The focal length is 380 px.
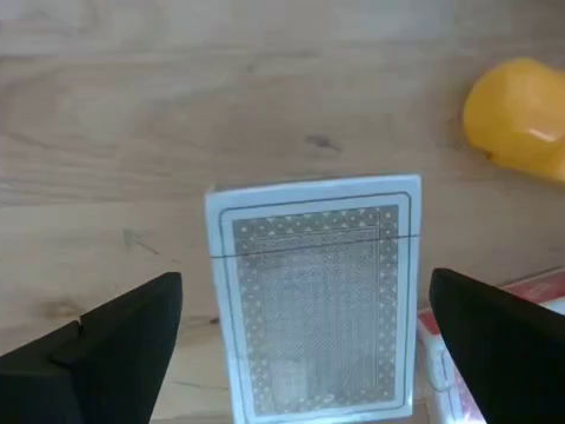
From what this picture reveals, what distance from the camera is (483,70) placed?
0.13 meters

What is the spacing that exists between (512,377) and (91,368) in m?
0.08

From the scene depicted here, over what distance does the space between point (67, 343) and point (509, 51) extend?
0.15 m

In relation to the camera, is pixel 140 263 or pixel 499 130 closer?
pixel 499 130

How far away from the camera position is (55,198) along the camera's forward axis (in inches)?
5.15

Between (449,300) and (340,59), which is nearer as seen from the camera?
(449,300)

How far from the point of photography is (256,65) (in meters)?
0.12

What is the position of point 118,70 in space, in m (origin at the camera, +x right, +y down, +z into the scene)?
(-0.053, -0.046, 0.121)

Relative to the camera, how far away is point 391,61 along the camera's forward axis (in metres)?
0.13

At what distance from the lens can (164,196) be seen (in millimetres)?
134

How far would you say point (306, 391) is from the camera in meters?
0.14

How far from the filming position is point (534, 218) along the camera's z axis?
0.480 ft

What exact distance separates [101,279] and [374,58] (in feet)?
0.41

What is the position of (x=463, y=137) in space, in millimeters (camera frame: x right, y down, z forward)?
(63, -26, 135)

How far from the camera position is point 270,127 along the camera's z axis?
130 millimetres

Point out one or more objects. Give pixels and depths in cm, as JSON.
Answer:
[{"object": "white card box", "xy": [316, 293], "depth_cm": 12.9}, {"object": "yellow brick", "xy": [549, 118], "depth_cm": 10.8}]
